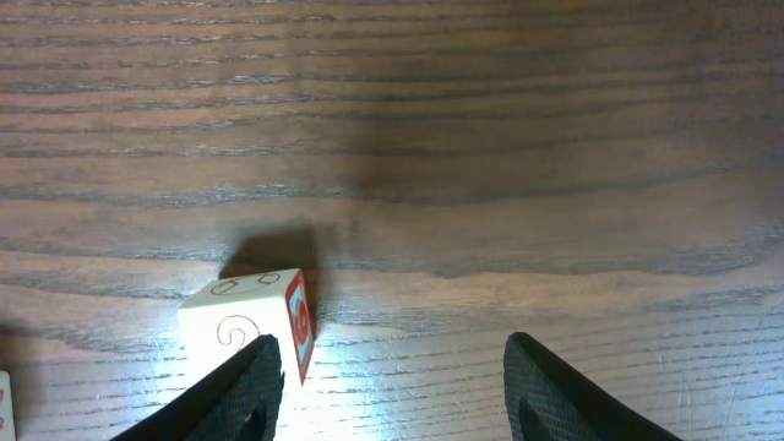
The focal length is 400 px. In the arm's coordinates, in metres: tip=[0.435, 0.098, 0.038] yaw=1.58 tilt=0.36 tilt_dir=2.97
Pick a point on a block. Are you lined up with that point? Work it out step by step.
Block: at (246, 306)
Where the gripper would land: (379, 306)
Offset right in the picture ~ -0.039 m
Offset up in the picture ~ 0.008 m
Picture right, in the arm's axes = (cos(yaw), sin(yaw)) = (cos(1.58), sin(1.58)) = (-0.009, 1.000)
Picture up, in the arm's axes = (-sin(yaw), cos(yaw)) = (-1.000, -0.009)
Move = offset right * picture right + offset up * picture up = -0.039 * (-0.009, 1.000) + 0.008 * (-1.000, -0.009) = (-0.008, -0.039) m
Goal = tip + move = (0.435, 0.098) + (-0.008, -0.039) = (0.427, 0.059) m
Length of the move = sqrt((-0.008)**2 + (-0.039)**2) = 0.040 m
Lined up (within 0.02 m)? 0.040 >= 0.02, so no
